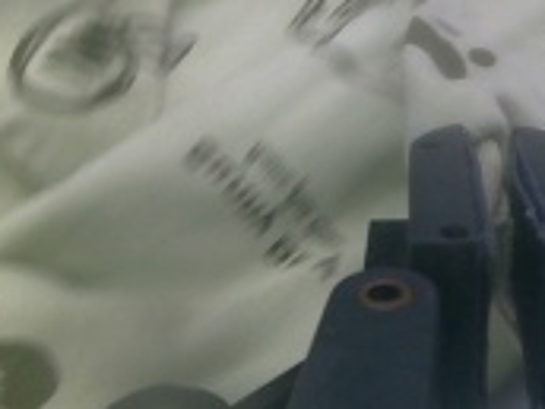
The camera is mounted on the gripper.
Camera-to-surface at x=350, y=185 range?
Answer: 15.2 cm
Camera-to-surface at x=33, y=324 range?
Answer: 13.3 cm
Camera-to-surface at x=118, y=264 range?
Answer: 14.7 cm
